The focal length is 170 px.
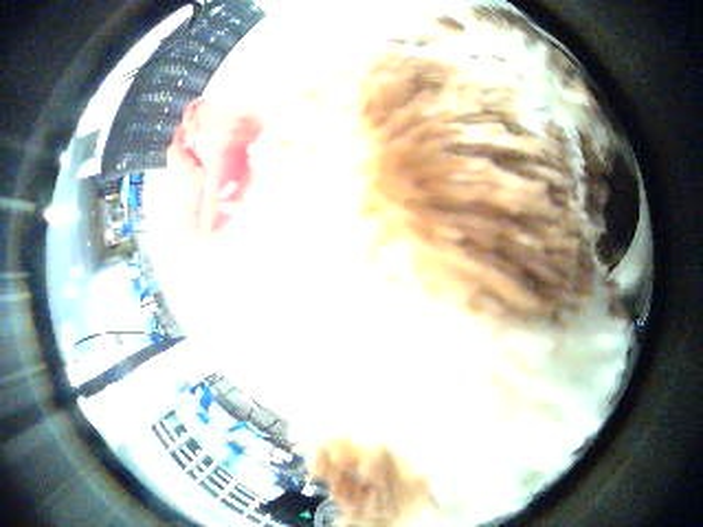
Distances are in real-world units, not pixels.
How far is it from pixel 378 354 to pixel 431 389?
58mm

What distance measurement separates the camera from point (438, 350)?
0.09m

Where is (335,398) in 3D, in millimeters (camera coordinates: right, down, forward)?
(-14, 142, 136)

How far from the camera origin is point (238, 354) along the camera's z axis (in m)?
0.17

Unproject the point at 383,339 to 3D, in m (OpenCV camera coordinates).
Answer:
(0.024, 0.054, 0.103)

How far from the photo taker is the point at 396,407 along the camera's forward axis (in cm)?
11.5

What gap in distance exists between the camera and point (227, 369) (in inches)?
8.36

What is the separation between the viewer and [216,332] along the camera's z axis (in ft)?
0.60

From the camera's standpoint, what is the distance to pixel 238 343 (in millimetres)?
166

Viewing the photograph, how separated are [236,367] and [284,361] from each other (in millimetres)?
137

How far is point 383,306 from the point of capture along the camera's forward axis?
0.321ft

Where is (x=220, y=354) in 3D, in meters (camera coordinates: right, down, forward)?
(-0.208, 0.155, 0.201)

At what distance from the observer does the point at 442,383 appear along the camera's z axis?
9.8 centimetres

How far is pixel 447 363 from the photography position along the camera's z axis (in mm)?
94

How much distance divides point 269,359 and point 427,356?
0.15 m
